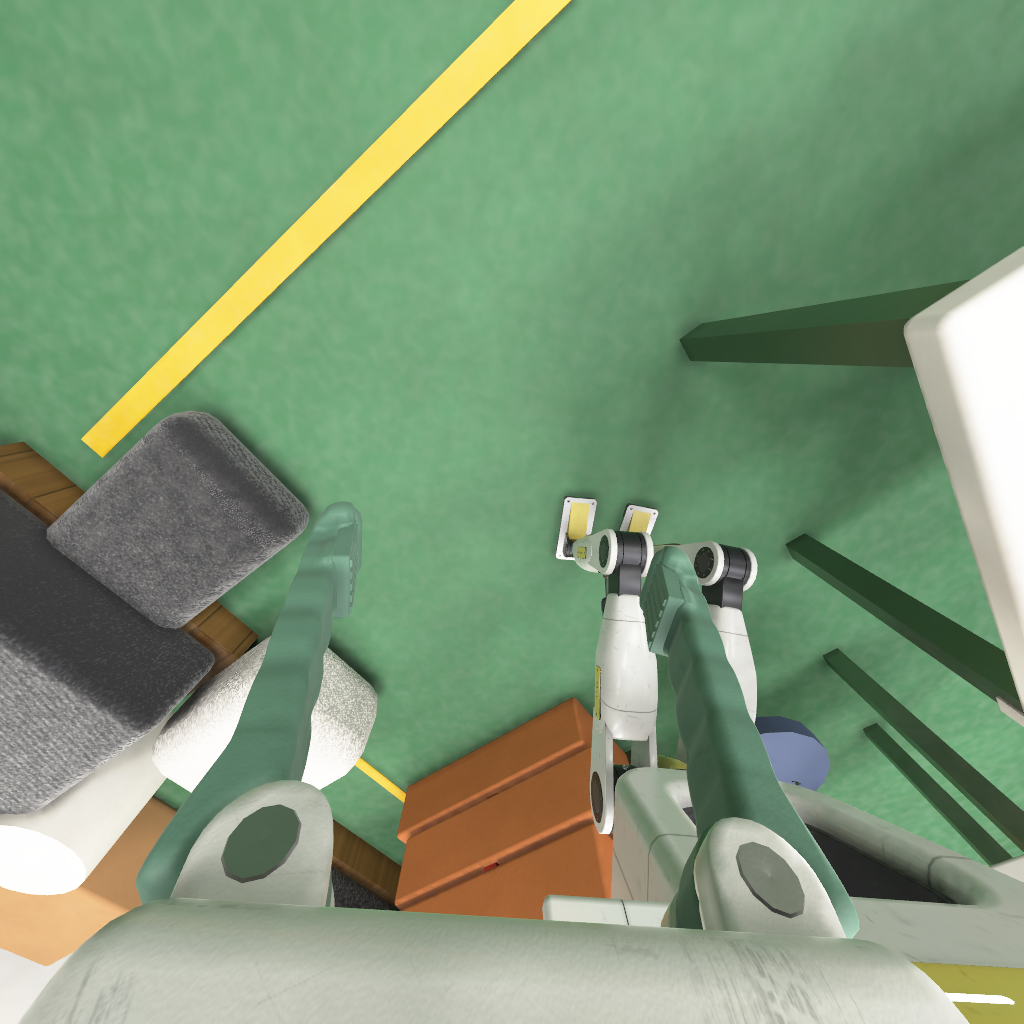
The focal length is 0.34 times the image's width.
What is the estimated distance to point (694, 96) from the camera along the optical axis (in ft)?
3.006

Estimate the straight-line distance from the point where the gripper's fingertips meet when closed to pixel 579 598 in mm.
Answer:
1305

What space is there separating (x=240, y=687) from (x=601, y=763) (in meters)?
1.054

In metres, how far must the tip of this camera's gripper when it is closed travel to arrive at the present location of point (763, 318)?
0.917

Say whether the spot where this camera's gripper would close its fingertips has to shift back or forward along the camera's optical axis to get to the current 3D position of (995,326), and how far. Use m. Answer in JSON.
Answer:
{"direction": "forward", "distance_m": 0.233}

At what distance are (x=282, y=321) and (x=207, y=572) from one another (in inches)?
29.62

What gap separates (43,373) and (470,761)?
192.3cm

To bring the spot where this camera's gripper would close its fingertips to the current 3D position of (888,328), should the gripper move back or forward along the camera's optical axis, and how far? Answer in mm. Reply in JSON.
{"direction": "forward", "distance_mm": 335}

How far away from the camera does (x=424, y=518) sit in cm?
129.7

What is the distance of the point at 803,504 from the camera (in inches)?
51.26

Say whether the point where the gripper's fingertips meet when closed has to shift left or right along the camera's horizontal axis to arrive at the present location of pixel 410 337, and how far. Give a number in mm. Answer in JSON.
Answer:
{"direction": "left", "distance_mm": 281}

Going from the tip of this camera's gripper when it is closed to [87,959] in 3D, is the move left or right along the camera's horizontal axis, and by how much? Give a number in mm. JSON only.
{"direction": "left", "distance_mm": 38}

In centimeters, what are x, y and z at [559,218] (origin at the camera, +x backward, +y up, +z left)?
(-99.9, 74.6, -12.1)

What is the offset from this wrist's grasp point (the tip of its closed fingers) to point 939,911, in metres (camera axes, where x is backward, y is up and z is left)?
(-0.156, -0.317, -0.362)

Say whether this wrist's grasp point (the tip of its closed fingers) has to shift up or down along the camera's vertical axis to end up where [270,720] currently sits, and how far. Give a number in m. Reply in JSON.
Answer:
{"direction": "down", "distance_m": 0.020}

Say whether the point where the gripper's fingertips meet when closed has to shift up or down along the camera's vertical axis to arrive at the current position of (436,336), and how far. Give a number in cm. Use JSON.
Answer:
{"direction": "up", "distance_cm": 50.9}

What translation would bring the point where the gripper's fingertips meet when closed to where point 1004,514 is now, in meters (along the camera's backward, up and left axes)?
(-0.315, 0.017, -0.617)

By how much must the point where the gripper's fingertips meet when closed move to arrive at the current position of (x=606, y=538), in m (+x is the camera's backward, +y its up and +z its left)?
(-0.621, -0.034, -0.194)

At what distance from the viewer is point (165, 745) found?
1.202 m

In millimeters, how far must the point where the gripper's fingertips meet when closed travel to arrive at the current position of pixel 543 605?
1302
